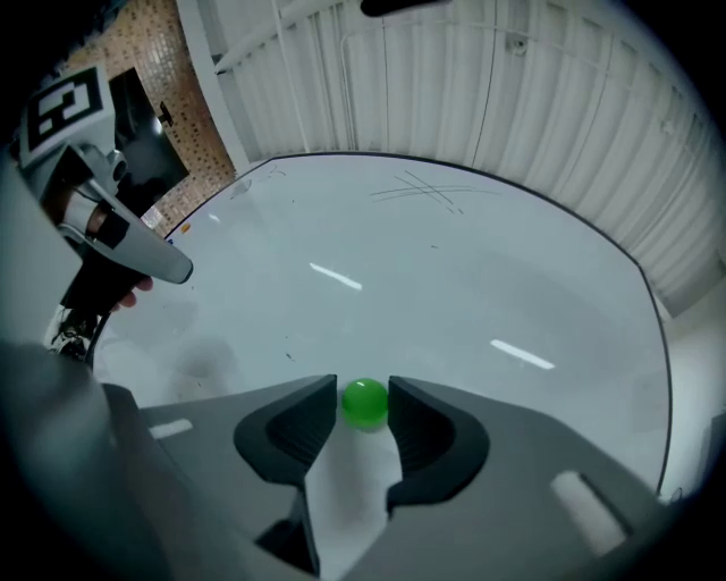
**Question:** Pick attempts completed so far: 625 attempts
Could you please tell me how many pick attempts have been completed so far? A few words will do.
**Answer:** 625 attempts

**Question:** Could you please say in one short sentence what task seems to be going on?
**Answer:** A gripper is holding a small round object over a white surface.

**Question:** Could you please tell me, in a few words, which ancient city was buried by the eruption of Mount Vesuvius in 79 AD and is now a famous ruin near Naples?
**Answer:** Pompeii

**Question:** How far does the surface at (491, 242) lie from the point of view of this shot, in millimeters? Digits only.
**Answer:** 174

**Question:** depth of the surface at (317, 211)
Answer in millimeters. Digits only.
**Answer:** 239

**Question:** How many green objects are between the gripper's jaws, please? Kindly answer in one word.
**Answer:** One

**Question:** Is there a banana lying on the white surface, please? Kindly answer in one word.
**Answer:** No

